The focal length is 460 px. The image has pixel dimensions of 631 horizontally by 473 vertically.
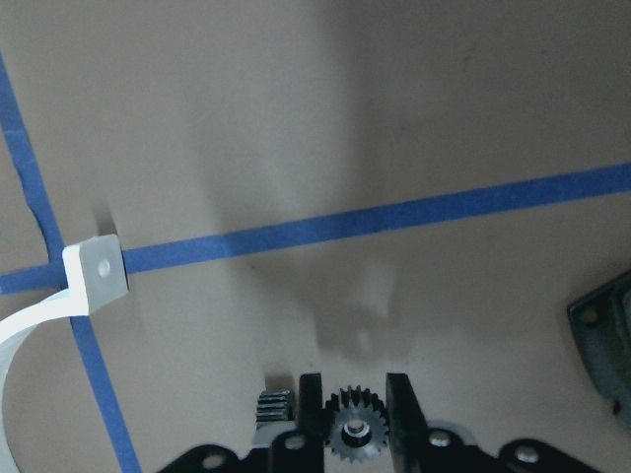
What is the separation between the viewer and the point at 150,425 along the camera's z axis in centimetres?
21.4

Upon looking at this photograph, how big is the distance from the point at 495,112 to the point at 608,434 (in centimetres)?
14.8

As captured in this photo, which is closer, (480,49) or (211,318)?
(480,49)

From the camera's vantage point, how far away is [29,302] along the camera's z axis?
0.20 metres

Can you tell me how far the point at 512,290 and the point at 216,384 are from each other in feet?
0.43

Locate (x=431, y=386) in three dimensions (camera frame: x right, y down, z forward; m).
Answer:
(0.046, 0.064, 0.198)

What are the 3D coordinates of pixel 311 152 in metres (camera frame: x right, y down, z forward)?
(-0.005, -0.033, 0.175)

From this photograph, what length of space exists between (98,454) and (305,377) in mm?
137

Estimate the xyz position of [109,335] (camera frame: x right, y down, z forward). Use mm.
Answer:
(-94, 43, 203)

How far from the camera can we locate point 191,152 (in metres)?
0.18

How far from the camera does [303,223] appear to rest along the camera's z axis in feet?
0.60

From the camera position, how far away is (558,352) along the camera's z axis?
7.42 inches

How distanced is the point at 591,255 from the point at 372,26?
4.66 inches

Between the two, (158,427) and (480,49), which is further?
(158,427)

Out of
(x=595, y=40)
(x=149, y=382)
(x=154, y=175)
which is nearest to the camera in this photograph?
(x=595, y=40)

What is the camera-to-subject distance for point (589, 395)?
0.639ft

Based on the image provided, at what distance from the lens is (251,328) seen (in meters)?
0.20

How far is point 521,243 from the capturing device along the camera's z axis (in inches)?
6.96

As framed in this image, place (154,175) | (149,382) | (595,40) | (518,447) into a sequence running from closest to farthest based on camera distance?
(518,447), (595,40), (154,175), (149,382)

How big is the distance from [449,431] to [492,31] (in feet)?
0.42

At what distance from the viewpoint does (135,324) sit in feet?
0.66

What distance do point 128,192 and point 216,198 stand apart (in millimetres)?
36

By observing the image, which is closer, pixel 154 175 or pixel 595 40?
pixel 595 40
